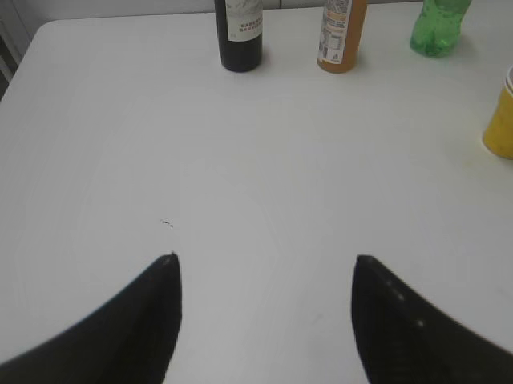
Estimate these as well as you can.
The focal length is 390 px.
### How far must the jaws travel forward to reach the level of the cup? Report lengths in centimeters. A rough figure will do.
32 cm

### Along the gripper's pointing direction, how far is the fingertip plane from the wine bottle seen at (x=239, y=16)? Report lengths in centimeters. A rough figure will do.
42 cm

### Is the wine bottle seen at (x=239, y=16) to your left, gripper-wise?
yes

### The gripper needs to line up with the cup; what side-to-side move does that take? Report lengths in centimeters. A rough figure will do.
26 cm right

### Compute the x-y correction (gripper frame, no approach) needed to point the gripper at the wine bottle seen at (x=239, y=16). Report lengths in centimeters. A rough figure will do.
3 cm left, 9 cm up

